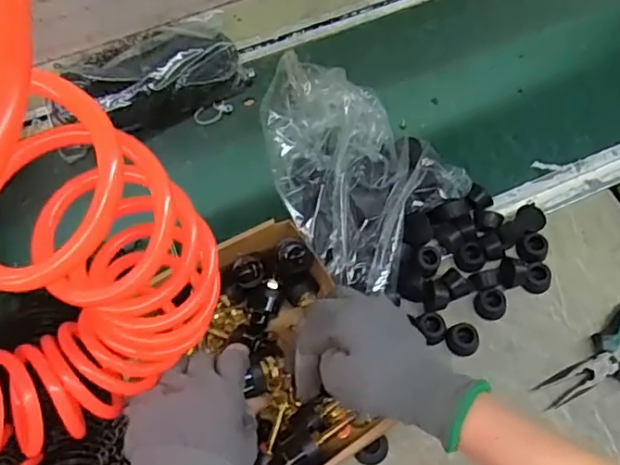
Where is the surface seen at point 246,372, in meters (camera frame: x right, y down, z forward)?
(-0.047, 0.103, 0.418)

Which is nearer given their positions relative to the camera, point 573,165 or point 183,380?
point 183,380

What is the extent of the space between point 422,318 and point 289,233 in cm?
15.0

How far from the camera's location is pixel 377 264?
52.1 cm

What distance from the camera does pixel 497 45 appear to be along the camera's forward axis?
27.56 inches

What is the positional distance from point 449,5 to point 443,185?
1.015 feet

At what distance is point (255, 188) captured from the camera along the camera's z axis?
63.8 centimetres

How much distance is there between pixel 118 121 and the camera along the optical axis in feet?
2.117

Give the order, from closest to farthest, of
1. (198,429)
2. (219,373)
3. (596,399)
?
(198,429) < (219,373) < (596,399)

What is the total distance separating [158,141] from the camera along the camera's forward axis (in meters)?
0.648

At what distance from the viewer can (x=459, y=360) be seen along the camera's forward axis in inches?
20.69

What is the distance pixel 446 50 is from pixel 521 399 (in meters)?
0.430

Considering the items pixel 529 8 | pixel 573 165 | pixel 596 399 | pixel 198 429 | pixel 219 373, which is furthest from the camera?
pixel 529 8

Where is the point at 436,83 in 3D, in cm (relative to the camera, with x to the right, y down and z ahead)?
(15.4, -18.1, 68.0)

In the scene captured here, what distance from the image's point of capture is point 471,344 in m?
0.520

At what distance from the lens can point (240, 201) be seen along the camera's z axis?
64.0 cm

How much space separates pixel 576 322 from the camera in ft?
1.736

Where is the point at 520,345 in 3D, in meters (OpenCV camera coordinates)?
(0.199, 0.107, 0.525)

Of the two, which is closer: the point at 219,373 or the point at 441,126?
the point at 219,373

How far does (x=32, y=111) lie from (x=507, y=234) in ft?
1.840

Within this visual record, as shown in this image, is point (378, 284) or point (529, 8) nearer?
point (378, 284)

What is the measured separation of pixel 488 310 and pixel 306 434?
20.9 centimetres

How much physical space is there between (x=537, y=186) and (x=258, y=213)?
1.016 ft
